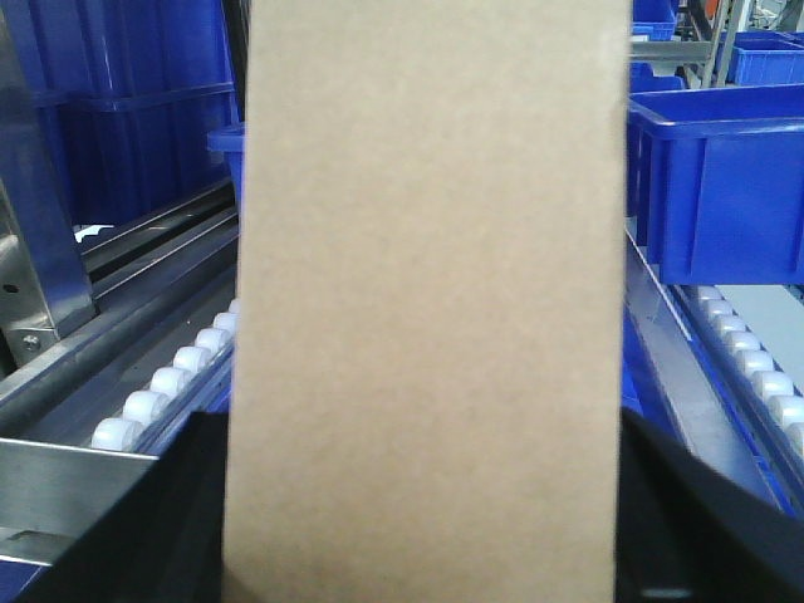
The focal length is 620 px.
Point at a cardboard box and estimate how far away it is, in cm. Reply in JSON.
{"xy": [435, 226], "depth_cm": 8.3}
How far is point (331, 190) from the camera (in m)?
0.084
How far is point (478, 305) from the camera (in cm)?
8.3
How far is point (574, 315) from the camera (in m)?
0.083
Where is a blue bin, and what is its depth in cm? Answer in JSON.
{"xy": [715, 187], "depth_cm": 58.8}
